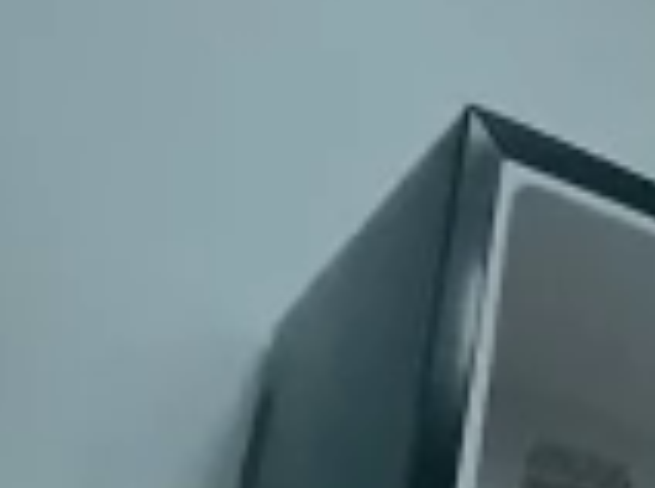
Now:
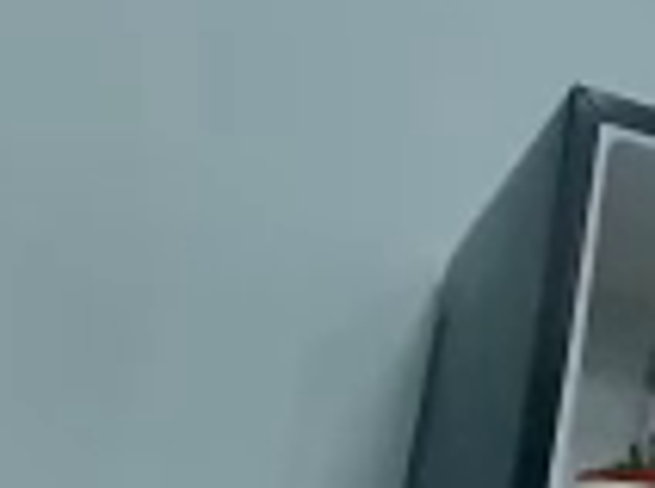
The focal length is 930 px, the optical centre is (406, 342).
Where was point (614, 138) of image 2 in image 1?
[520, 181]
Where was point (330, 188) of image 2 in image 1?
[129, 231]
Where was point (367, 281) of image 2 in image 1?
[171, 352]
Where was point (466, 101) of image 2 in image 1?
[305, 136]
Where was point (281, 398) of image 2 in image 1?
out of view
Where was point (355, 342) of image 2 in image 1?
[151, 432]
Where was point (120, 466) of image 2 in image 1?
out of view
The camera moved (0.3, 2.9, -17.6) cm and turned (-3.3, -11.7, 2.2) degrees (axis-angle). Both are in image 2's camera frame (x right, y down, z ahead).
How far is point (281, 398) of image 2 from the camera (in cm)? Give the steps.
Same point in image 1: out of view, so can't triangulate
Depth ≈ 79.1 cm
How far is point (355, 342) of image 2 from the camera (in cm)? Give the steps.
Same point in image 1: (151, 432)
Lens distortion: small
Without the rotation = (151, 432) rotated by (3.3, 11.7, -2.2) degrees = (350, 382)
Parallax in y = 382 - 342 = 40 px
Pixels from centre = 382 - 342 = 40 px
Depth = (focal length × move down - pixels from centre × move ahead) / parallax = (930 × 2.9 - 40 × (-17.6)) / 40 = (2697 - (-704)) / 40 = 3401 / 40 = 85.0 cm
